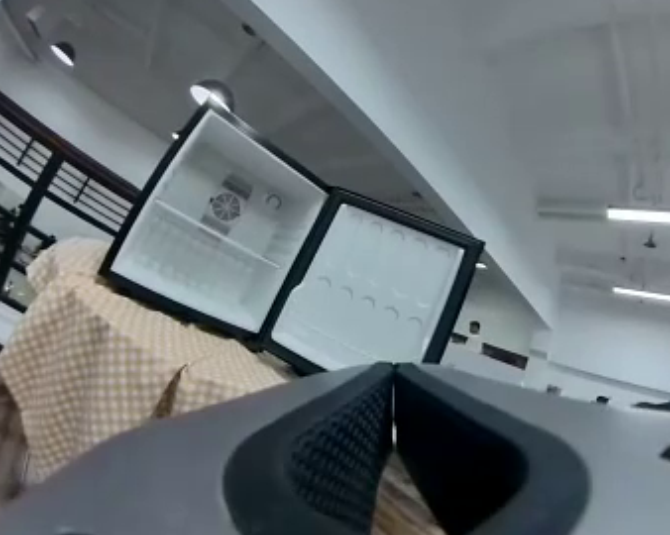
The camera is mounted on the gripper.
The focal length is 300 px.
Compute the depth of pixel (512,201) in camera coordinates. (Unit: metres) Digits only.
3.27
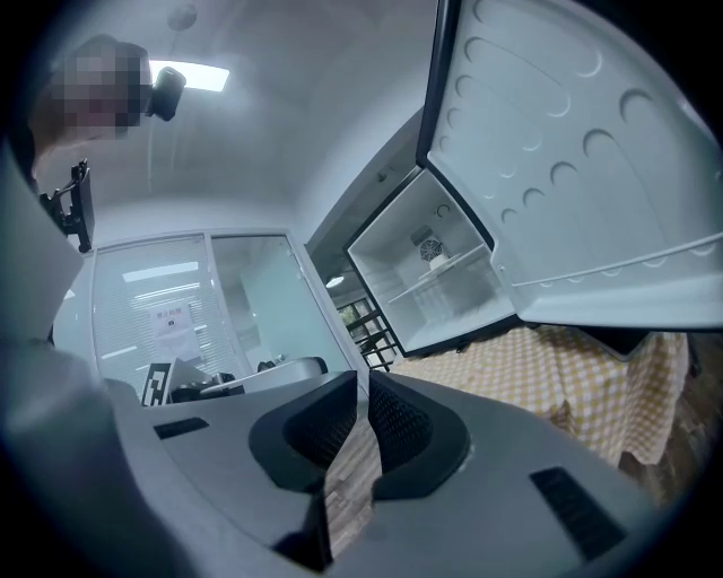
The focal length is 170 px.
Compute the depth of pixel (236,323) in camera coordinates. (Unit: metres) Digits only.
1.28
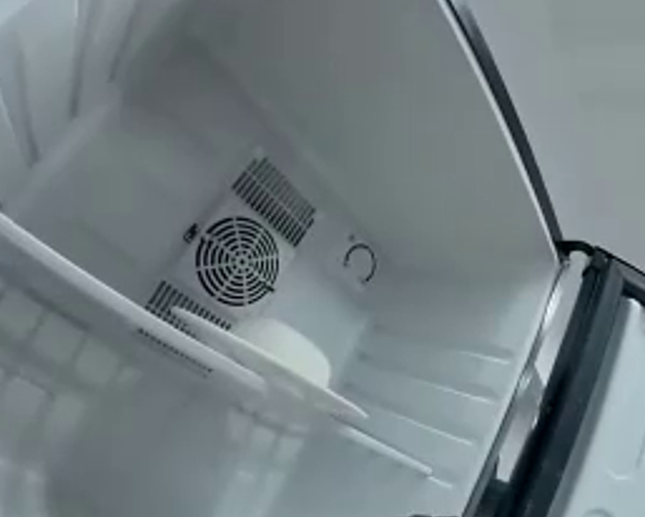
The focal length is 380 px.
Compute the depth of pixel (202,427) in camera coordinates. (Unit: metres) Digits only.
0.34
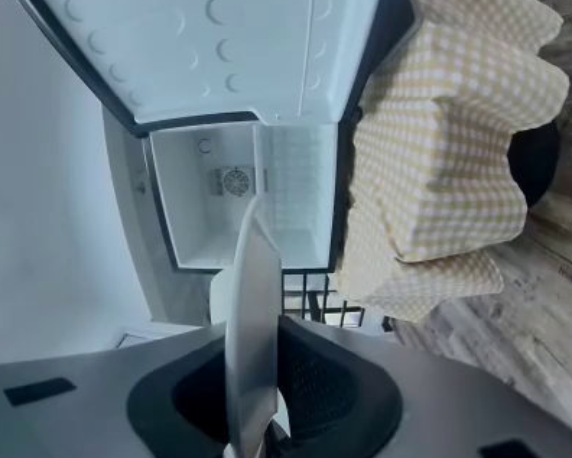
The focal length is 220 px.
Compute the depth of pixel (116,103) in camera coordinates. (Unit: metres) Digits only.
0.29
